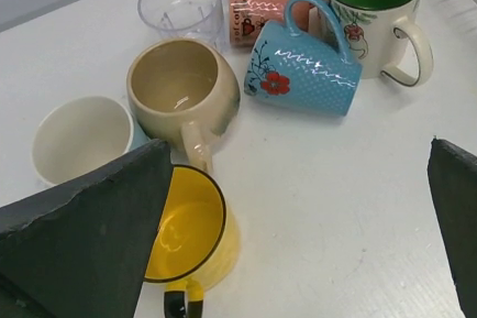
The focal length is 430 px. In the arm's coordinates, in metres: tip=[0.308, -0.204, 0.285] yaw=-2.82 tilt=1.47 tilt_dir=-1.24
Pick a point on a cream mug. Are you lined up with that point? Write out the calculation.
Cream mug: pixel (181, 85)
Where the gripper would land if it went straight down: (308, 288)
Error right in the image ~ -0.126 m
Error up in the image ~ 0.178 m
Image right, in the arm's axes = (cos(yaw), sin(yaw)) = (cos(-2.82), sin(-2.82)) = (-0.949, -0.316)
Image up, in the arm's axes = (-sin(yaw), cos(yaw)) = (0.316, -0.949)
Move = error right * image right + error up * image up = -0.126 * (-0.949, -0.316) + 0.178 * (0.316, -0.949) = (0.176, -0.129) m
New position = tip + move = (0.308, -0.204) + (0.176, -0.129) = (0.484, -0.333) m
Length of the move = sqrt(0.176**2 + (-0.129)**2) = 0.218 m
Lined up (within 0.02 m)? 0.218 >= 0.02, so no
